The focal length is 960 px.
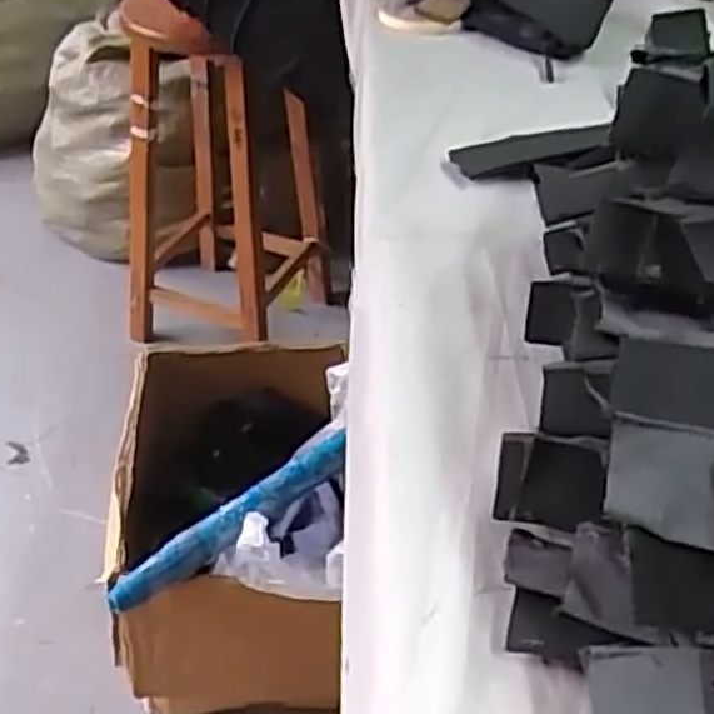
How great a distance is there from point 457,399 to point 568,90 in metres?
0.415

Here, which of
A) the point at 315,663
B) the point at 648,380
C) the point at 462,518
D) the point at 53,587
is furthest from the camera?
the point at 53,587

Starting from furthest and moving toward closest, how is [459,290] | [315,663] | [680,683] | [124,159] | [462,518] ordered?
[124,159], [315,663], [459,290], [462,518], [680,683]

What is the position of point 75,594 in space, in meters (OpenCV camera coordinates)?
(-0.385, 0.326, 1.273)

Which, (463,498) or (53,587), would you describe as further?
(53,587)

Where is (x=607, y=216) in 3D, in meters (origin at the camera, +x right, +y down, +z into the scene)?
(0.116, -0.065, 0.465)

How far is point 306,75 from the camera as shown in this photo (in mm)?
1266

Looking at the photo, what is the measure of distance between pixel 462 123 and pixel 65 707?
32.75 inches

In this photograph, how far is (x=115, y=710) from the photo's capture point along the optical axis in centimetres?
112.1

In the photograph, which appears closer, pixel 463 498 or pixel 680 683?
pixel 680 683

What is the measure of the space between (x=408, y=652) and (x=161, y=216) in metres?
1.566

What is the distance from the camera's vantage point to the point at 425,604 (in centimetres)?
42.0

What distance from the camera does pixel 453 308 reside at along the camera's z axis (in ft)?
1.970

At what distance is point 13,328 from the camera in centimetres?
178.4

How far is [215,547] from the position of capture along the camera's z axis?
99.6 cm

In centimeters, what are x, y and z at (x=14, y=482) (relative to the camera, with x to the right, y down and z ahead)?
(-54.0, 19.8, 146.1)

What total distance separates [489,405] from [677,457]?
158 millimetres

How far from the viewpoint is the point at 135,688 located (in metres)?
1.065

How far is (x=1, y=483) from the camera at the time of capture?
1453 mm

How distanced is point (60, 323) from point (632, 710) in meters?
1.614

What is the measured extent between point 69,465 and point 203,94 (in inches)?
26.62

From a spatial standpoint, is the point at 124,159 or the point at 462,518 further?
the point at 124,159

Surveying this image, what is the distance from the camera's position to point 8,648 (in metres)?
1.207
